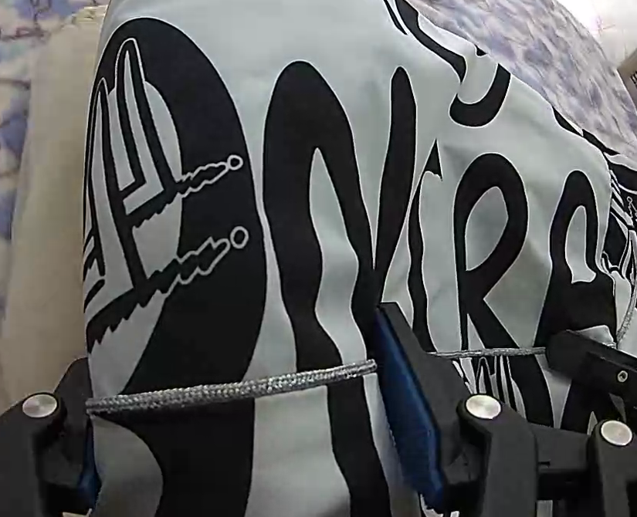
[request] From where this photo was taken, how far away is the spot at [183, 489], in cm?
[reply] I'd estimate 7.7 centimetres.
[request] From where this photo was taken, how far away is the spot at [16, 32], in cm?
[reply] I'd estimate 27.6 centimetres.
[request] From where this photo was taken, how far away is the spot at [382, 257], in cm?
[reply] I'd estimate 11.8 centimetres.
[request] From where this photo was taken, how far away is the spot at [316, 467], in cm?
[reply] I'd estimate 8.5 centimetres.
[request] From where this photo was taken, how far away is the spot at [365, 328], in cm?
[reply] I'd estimate 10.7 centimetres.
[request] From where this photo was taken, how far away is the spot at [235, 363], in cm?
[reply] I'd estimate 8.6 centimetres.
